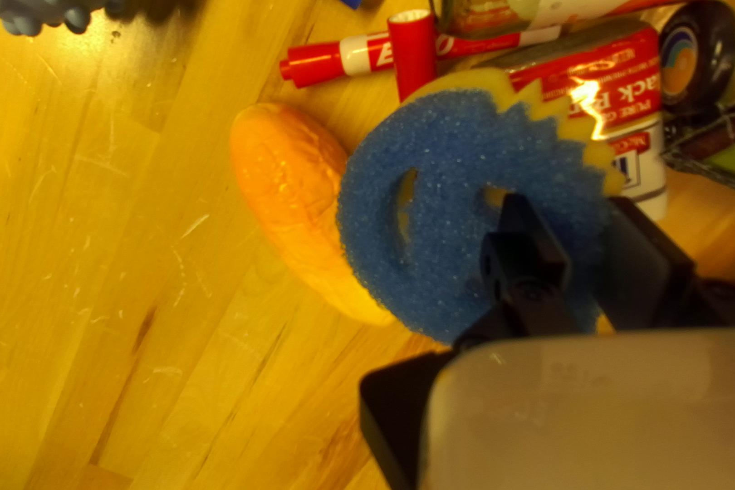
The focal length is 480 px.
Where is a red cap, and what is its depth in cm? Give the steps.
Pixel: (310, 67)
Endpoints: (280, 70), (341, 58)
Span in pixels = √((341 − 280)² + (70 − 58)²) = 62 px
Real span ≈ 2.7 cm
Distance = focal length × real span ÷ span in pixels = 480 × 2.7 ÷ 62 = 20.9 cm
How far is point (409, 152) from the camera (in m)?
0.145
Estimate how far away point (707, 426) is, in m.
0.064
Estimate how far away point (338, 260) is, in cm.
21.1
